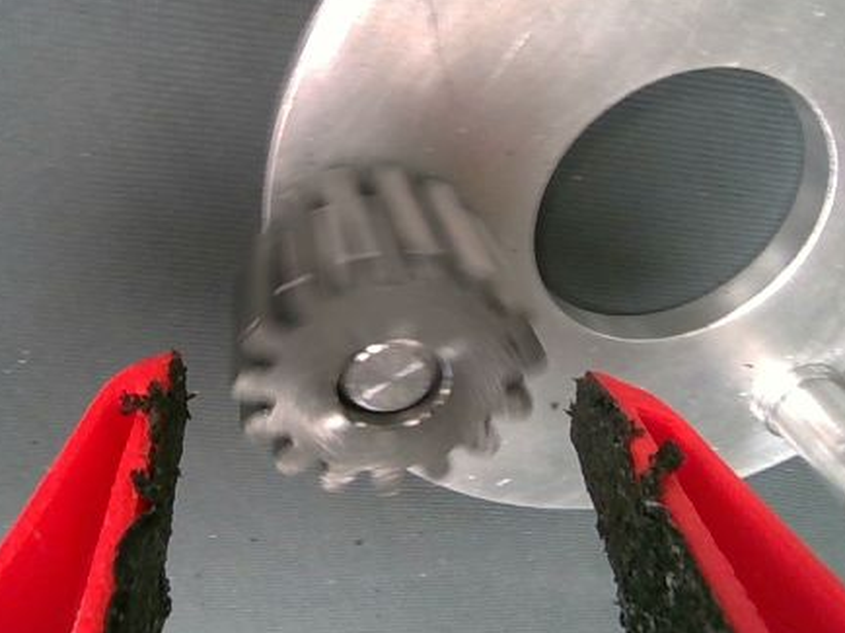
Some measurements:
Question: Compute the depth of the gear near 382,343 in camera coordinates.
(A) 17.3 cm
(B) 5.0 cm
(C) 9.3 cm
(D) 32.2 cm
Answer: (C)

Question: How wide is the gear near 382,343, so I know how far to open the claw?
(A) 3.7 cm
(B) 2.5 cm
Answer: (A)

